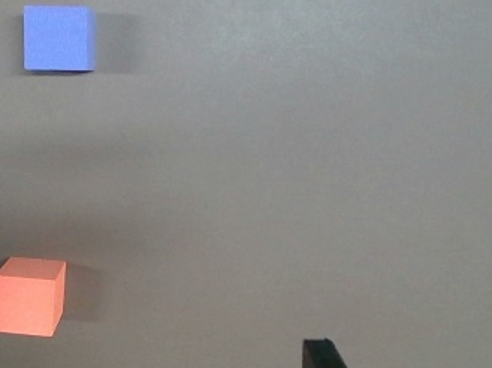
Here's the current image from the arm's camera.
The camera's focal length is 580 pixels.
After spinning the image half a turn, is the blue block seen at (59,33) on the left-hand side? no
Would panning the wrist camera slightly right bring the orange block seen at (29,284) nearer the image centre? no
